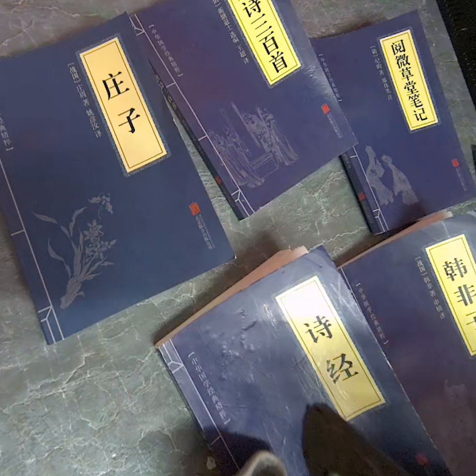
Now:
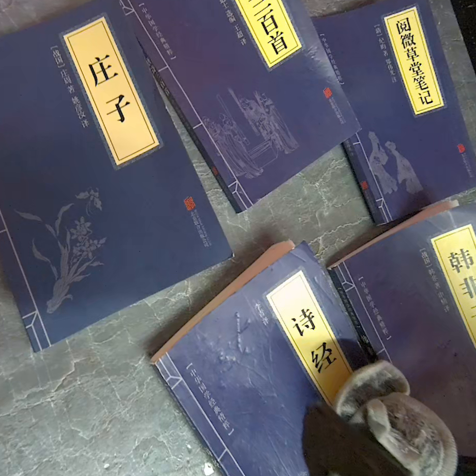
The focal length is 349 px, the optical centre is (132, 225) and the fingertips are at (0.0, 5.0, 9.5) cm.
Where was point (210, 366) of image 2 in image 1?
[212, 357]
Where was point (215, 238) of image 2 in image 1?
[219, 241]
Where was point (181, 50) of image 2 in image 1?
[188, 68]
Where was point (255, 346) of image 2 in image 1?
[260, 345]
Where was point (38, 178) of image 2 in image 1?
[54, 183]
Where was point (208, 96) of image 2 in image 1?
[212, 110]
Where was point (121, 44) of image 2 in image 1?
[133, 62]
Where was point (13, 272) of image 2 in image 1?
[30, 270]
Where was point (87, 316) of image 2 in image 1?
[97, 312]
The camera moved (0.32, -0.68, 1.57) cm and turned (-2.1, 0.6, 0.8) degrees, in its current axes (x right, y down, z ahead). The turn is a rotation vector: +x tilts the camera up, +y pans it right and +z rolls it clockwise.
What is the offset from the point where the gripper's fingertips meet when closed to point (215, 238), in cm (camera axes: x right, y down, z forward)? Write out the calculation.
Same point in image 1: (219, 241)
Lens distortion: small
Corrected for the turn = (219, 241) rotated by (2.1, -0.6, -0.8) degrees = (215, 227)
Shift in y = 227 − 238 = -11 px
Pixels from centre = 227 − 225 = 2 px
Depth = (focal length × move down − pixels from centre × move ahead) / shift = (349 × (-0.68) − 2 × 1.57) / (-11) = (-237.32 − 3.14) / (-11) = -240.46 / (-11) = 21.9 cm
Right of the camera = (x − centre x) × depth / focal length = (215 − 132) × 21.9 / 349 = 5.2 cm
Down from the camera = (y − centre y) × depth / focal length = (238 − 225) × 21.9 / 349 = 0.8 cm
Offset = (right, down, depth) − fingertips = (5.2, 0.8, 21.9) − (0.0, 5.0, 9.5) = (5.2, -4.2, 12.4) cm
Is that point where the fingertips would close? no
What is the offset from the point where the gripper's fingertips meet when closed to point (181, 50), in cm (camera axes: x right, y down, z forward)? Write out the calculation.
Same point in image 1: (188, 68)
Lens distortion: small
Corrected for the turn = (188, 68) rotated by (2.1, -0.6, -0.8) degrees = (183, 52)
Shift in x = 183 − 181 = 2 px, too small to triangulate
Estimated depth ≈ 27.5 cm
Right of the camera ≈ 3.9 cm
Down from the camera ≈ -12.9 cm
Offset = (right, down, depth) − fingertips = (3.9, -12.9, 27.5) − (0.0, 5.0, 9.5) = (3.9, -17.9, 18.0) cm
Is that point where the fingertips would close? no
